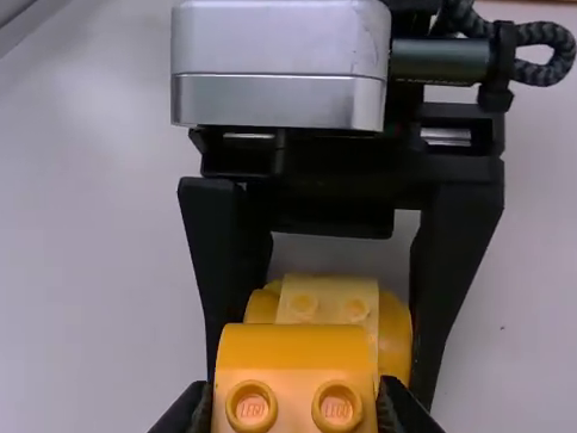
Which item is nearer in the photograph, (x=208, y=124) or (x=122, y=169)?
(x=208, y=124)

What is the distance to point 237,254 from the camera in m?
0.147

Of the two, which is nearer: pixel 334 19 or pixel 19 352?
pixel 334 19

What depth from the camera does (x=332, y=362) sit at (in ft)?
0.303

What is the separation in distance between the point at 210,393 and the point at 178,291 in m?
0.116

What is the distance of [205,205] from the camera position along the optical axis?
0.145m

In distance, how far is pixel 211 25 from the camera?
3.70 inches

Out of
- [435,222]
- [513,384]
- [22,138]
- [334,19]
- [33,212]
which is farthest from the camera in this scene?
[22,138]

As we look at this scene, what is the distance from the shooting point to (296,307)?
0.142m

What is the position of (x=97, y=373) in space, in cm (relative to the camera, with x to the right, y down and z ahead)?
(-7.2, 5.9, 17.4)

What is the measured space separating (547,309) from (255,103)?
153 millimetres

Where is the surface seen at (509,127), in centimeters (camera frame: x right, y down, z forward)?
(12.6, -5.1, 26.5)

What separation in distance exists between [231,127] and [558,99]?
0.841 ft

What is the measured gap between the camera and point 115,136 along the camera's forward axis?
0.277m

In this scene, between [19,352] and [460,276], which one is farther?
[19,352]

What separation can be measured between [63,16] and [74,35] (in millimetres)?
41

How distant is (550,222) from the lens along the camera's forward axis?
0.214m

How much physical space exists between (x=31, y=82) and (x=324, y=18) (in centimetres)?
30.3

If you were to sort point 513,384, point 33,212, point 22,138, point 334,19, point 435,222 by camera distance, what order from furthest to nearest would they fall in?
point 22,138, point 33,212, point 513,384, point 435,222, point 334,19

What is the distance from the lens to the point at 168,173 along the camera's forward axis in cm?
25.2

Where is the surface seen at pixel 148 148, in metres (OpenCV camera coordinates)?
(-0.080, -0.038, 0.268)

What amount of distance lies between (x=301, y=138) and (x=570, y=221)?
0.148 meters

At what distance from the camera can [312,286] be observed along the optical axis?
149 millimetres
